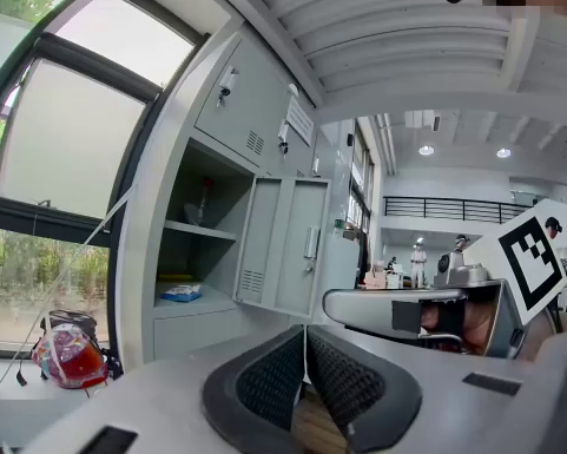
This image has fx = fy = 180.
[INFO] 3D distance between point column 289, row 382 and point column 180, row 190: 32.9 in
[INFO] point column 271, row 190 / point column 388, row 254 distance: 254.2 in
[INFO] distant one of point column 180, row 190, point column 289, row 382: Point column 180, row 190
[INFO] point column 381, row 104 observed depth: 55.4 in
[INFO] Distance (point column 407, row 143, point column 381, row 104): 193.3 in
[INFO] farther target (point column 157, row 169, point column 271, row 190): Point column 271, row 190
